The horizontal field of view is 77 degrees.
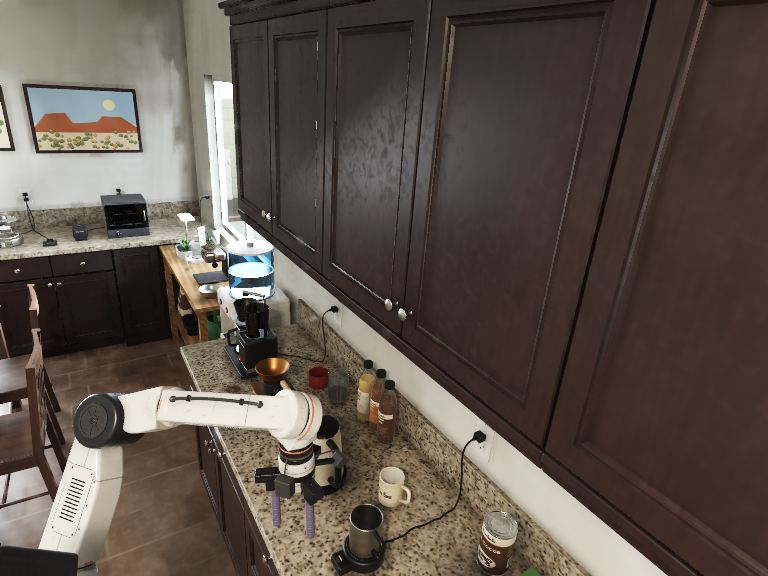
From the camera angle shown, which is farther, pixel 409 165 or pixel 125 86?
pixel 125 86

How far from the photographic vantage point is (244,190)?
218.9 centimetres

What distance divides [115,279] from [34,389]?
1.820m

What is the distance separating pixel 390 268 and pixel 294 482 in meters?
0.560

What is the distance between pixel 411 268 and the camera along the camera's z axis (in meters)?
1.137

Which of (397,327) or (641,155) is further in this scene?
(397,327)

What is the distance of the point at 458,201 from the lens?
976 mm

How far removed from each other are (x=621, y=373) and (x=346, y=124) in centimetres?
93.6

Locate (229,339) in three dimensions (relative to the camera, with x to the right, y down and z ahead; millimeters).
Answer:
(-727, 242, 2287)

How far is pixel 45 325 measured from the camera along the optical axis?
3687 mm

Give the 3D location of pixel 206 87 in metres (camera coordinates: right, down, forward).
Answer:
(-1.367, -1.544, 3.742)

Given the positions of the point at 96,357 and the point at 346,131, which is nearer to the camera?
the point at 346,131

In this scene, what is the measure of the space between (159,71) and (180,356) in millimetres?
2352

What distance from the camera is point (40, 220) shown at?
3.921m

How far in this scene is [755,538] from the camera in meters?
0.603

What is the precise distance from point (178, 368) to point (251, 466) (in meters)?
2.430

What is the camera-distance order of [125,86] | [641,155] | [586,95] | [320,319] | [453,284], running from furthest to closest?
[125,86] → [320,319] → [453,284] → [586,95] → [641,155]

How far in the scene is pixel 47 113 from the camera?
369.7 centimetres

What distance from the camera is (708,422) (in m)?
0.630

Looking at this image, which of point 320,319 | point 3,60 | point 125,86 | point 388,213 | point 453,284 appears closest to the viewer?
point 453,284

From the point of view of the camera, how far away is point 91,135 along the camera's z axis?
389.5 cm

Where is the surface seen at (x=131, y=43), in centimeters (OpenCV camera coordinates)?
(-199.2, -192.9, 383.4)

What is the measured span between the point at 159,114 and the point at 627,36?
428.2cm
